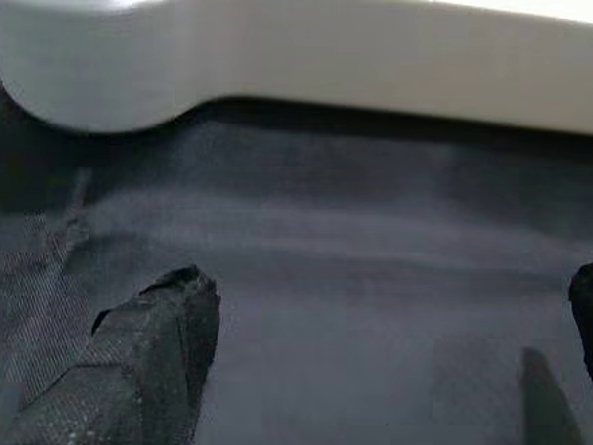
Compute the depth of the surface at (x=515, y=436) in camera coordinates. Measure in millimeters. 100 mm.
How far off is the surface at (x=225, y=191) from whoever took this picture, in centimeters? 13.3 cm.
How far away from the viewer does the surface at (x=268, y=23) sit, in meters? 0.128 m.
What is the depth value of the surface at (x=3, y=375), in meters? 0.103 m.
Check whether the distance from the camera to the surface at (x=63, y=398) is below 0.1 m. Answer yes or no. Yes.
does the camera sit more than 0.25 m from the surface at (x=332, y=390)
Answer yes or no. No.
